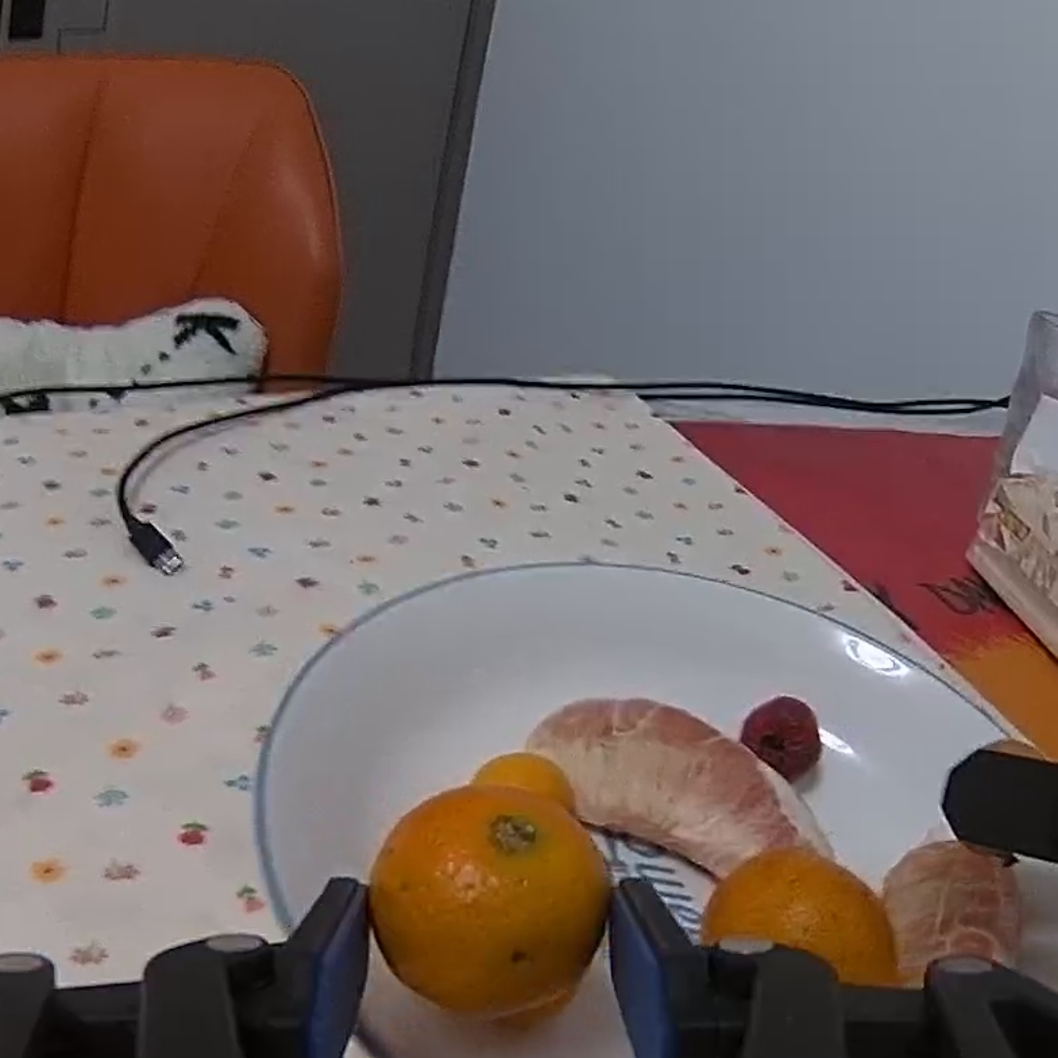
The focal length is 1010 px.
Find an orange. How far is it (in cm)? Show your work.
Position in the image: (487, 884)
Endpoints: (468, 1014), (505, 789)
Size in pixels = √((505 - 468)² + (1014 - 789)²) = 228 px
Physical size ≈ 3.4 cm
Distance = focal length · physical size / size in pixels = 1010 · 3.4 / 228 = 15.1 cm
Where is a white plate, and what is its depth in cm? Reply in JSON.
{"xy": [441, 678], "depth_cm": 26.4}
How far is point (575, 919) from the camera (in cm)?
14.2
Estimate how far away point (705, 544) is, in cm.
41.9
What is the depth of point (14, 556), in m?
0.325
